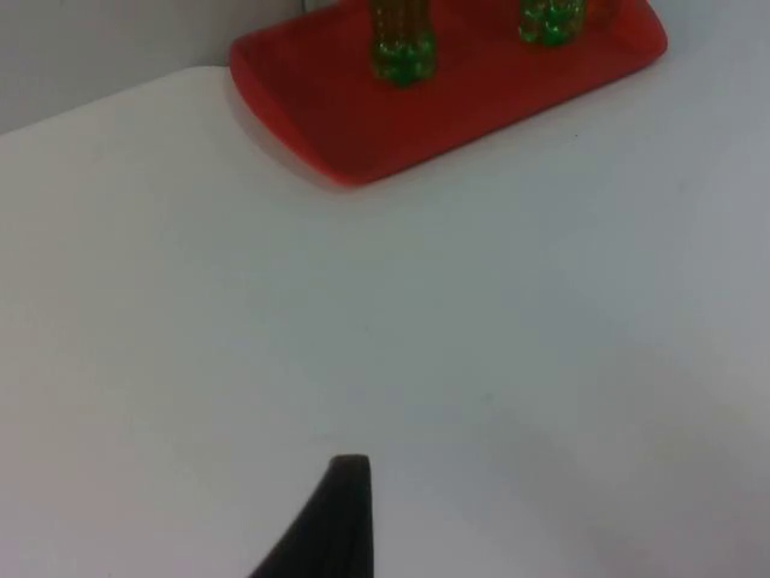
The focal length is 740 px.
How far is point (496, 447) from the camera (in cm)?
44.7
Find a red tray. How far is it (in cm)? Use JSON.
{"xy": [362, 129], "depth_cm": 65.0}
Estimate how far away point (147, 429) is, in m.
0.471
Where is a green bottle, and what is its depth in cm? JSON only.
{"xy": [404, 39], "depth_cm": 65.5}
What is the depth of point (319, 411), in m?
0.471
